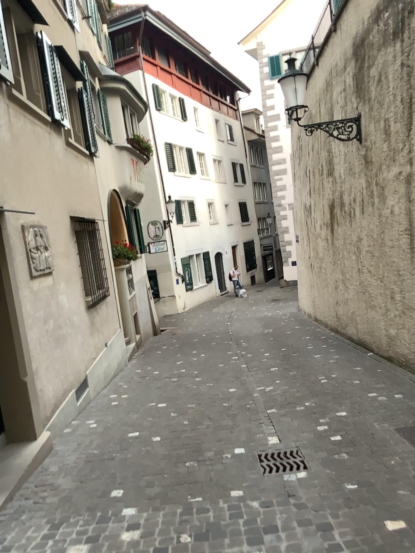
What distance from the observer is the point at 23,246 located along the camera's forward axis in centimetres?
486

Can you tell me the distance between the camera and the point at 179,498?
333 cm

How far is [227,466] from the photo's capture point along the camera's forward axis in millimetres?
3809

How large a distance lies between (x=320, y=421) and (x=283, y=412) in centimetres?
50

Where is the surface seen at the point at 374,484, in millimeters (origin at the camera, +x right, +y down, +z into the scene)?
(1143, 1443, 3174)

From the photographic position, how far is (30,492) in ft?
12.3

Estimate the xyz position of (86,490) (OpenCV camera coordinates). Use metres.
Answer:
(-0.97, 1.72, 3.67)

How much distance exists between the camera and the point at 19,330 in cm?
455

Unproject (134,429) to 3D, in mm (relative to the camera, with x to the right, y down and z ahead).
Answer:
(-804, 1677, 4973)

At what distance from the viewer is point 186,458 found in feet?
13.4

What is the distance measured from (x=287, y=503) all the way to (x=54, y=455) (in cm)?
251

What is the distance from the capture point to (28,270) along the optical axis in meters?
4.93

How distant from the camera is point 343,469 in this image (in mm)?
3473

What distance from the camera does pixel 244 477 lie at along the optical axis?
11.7 ft
